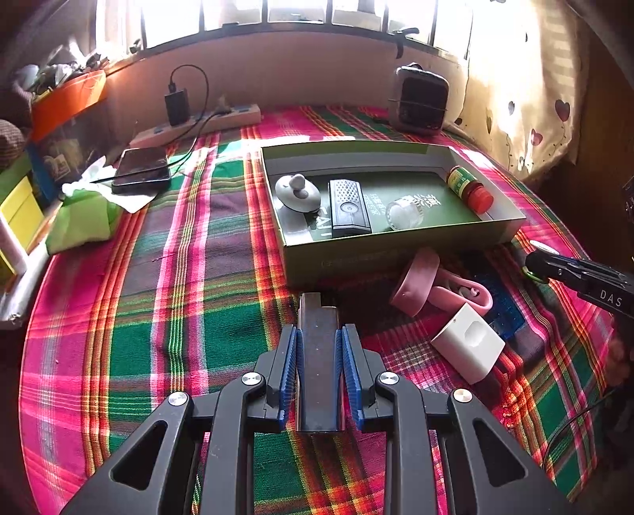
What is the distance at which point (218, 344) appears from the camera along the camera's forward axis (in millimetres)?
130

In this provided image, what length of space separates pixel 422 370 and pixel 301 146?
225mm

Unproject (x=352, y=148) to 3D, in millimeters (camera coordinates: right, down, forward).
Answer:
(40, -132, 242)

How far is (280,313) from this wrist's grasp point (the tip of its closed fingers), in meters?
0.027

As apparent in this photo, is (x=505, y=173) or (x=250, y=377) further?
(x=505, y=173)

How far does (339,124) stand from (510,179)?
337mm

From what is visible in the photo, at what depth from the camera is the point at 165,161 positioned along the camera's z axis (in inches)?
10.26

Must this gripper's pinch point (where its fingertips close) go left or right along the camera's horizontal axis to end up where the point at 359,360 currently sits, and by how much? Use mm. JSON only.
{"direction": "right", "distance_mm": 17}

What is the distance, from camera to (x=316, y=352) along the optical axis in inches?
4.43

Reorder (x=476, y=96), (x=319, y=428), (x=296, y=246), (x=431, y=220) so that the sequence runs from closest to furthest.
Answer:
(x=319, y=428), (x=296, y=246), (x=431, y=220), (x=476, y=96)

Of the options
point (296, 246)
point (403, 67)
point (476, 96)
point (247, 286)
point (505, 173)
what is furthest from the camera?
point (476, 96)

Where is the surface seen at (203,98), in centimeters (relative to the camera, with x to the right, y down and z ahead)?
(-25.0, -38.0, 40.2)

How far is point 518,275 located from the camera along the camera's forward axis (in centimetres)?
17.4

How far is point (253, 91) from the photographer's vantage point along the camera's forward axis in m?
0.425

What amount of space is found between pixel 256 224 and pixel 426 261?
13.3cm

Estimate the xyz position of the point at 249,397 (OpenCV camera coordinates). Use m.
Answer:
(-0.022, 0.043, 0.071)

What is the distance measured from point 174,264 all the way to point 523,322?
26.4 centimetres

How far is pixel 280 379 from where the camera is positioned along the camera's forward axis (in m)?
0.079

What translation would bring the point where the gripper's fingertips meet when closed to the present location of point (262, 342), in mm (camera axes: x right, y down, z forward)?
(-31, 7, 2)

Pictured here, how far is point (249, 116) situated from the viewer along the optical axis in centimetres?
36.6

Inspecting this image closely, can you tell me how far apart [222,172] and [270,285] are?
170 millimetres

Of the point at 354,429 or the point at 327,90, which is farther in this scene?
the point at 327,90

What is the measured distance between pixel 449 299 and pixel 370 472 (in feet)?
0.368

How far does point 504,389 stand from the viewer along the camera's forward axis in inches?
4.30

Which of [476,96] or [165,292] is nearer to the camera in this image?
[165,292]

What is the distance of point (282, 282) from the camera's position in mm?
158

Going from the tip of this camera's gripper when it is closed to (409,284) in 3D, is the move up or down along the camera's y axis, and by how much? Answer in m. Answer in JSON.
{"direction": "up", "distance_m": 0.026}
